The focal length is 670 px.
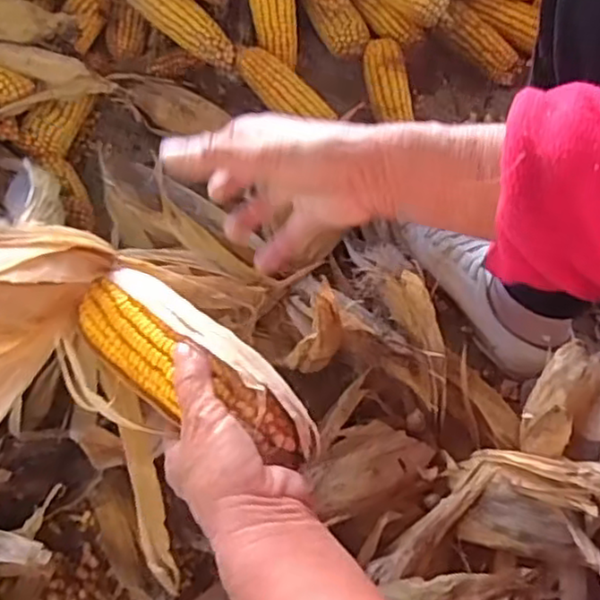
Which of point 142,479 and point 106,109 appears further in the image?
point 106,109

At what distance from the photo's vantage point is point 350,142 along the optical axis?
1.146 ft

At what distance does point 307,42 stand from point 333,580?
666 millimetres

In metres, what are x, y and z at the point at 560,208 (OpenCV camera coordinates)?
(0.124, -0.044, 0.311)

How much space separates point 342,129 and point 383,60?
0.431 metres

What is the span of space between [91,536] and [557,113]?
571mm

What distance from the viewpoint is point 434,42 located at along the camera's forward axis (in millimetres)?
763

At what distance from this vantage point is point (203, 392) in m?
0.399

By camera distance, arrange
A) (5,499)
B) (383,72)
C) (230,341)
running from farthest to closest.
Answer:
(383,72) > (5,499) > (230,341)

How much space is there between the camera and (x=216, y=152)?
1.199 feet

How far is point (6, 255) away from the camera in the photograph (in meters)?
0.358

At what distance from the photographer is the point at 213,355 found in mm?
422

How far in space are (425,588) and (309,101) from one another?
0.497m

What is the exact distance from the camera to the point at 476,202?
33.6cm

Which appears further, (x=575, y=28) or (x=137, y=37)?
(x=137, y=37)

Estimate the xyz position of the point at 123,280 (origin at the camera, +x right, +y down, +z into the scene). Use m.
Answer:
(-0.119, -0.015, 0.468)

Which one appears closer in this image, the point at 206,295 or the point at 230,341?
the point at 230,341

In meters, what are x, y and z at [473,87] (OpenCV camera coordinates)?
(0.210, -0.258, 0.779)

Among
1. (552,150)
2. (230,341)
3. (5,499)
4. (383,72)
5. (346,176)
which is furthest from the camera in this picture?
(383,72)

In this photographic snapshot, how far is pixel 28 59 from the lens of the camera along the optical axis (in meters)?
0.704

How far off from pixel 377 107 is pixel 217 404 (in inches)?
18.40

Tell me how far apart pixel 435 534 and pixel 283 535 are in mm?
252

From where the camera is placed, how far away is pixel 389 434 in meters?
0.620
